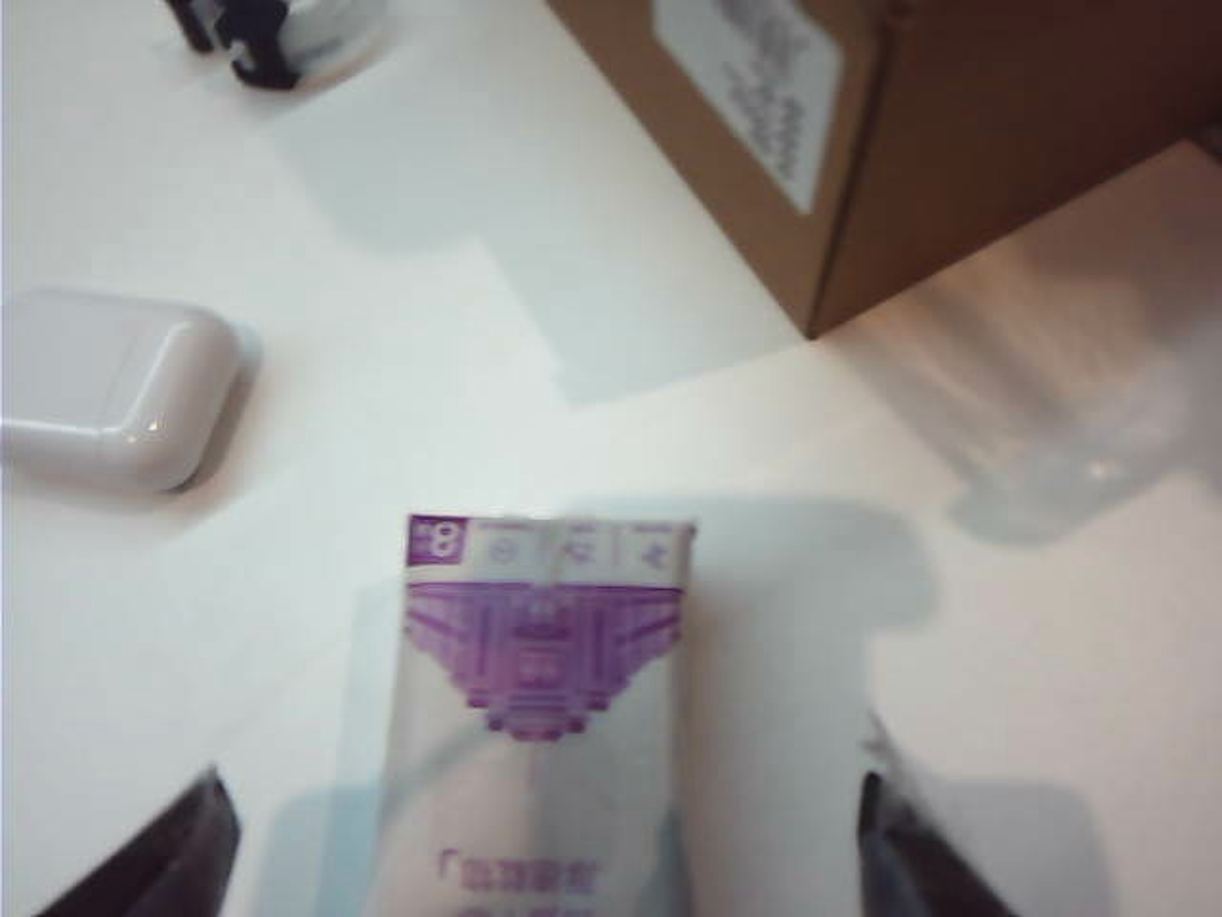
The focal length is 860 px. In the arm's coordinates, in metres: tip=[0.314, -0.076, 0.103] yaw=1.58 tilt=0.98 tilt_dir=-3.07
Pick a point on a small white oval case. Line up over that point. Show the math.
Small white oval case: pixel (115, 392)
Spot straight below the gripper: (589, 834)
Error right in the picture ≈ -0.102 m
Error up in the picture ≈ 0.083 m
Picture right, in the arm's axes = (cos(yaw), sin(yaw)) = (cos(1.58), sin(1.58)) = (-0.009, 1.000)
Picture up, in the arm's axes = (-sin(yaw), cos(yaw)) = (-1.000, -0.009)
Move = error right × picture right + error up × picture up = -0.102 × (-0.009, 1.000) + 0.083 × (-1.000, -0.009) = (-0.082, -0.103) m
New position = tip + move = (0.314, -0.076) + (-0.082, -0.103) = (0.232, -0.179) m
Length of the move = √((-0.082)² + (-0.103)²) = 0.132 m
Already lined up (within 0.02 m)? 0.132 ≥ 0.02, so no
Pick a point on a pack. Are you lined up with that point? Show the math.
Pack: pixel (545, 709)
Spot straight below the gripper: (589, 834)
Error right in the picture ≈ -0.007 m
Error up in the picture ≈ 0.018 m
Picture right, in the arm's axes = (cos(yaw), sin(yaw)) = (cos(1.58), sin(1.58)) = (-0.009, 1.000)
Picture up, in the arm's axes = (-sin(yaw), cos(yaw)) = (-1.000, -0.009)
Move = error right × picture right + error up × picture up = -0.007 × (-0.009, 1.000) + 0.018 × (-1.000, -0.009) = (-0.018, -0.007) m
New position = tip + move = (0.314, -0.076) + (-0.018, -0.007) = (0.296, -0.083) m
Length of the move = √((-0.018)² + (-0.007)²) = 0.019 m
Lined up (within 0.02 m)? 0.019 < 0.02, so yes
